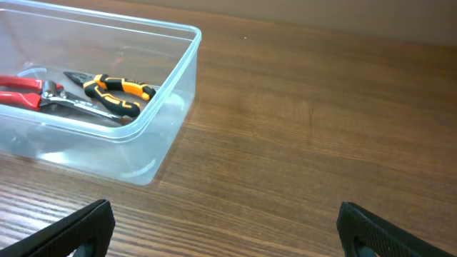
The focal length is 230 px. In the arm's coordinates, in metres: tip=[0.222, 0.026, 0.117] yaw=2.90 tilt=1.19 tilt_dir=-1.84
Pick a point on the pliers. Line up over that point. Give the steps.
Pliers: pixel (50, 93)
Where the gripper would land: below the image
Offset right in the image ≈ -0.225 m
Offset up in the image ≈ 0.196 m
Image right, in the arm's axes = (cos(yaw), sin(yaw)) = (cos(2.90), sin(2.90)) = (-0.971, 0.239)
Image up, in the arm's axes = (-sin(yaw), cos(yaw)) = (-0.239, -0.971)
Move = offset right × image right + offset up × image up = -0.225 × (-0.971, 0.239) + 0.196 × (-0.239, -0.971) = (0.172, -0.244) m
New position = tip + move = (0.222, 0.026) + (0.172, -0.244) = (0.394, -0.218) m
Distance to move = √(0.172² + (-0.244)²) = 0.299 m
Already lined up (within 0.02 m)? 0.299 ≥ 0.02, so no
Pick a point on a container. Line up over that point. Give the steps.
Container: pixel (59, 38)
Where the gripper would land: below the image
Offset right in the image ≈ -0.241 m
Offset up in the image ≈ 0.279 m
Image right, in the arm's axes = (cos(yaw), sin(yaw)) = (cos(2.90), sin(2.90)) = (-0.971, 0.239)
Image up, in the arm's axes = (-sin(yaw), cos(yaw)) = (-0.239, -0.971)
Move = offset right × image right + offset up × image up = -0.241 × (-0.971, 0.239) + 0.279 × (-0.239, -0.971) = (0.167, -0.329) m
New position = tip + move = (0.222, 0.026) + (0.167, -0.329) = (0.389, -0.303) m
Distance to move = √(0.167² + (-0.329)²) = 0.369 m
Already lined up (within 0.02 m)? 0.369 ≥ 0.02, so no
